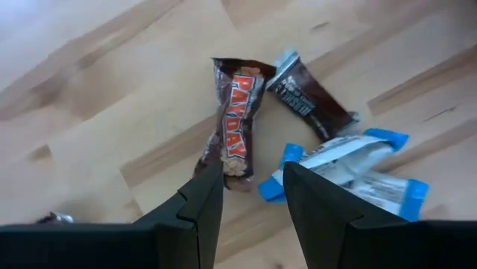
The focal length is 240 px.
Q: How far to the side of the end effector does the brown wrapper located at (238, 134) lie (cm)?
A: left 1.0 cm
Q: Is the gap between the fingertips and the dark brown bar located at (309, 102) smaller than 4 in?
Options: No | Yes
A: Yes
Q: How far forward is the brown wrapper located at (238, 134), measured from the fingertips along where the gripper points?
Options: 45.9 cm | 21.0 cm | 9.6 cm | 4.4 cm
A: 4.4 cm
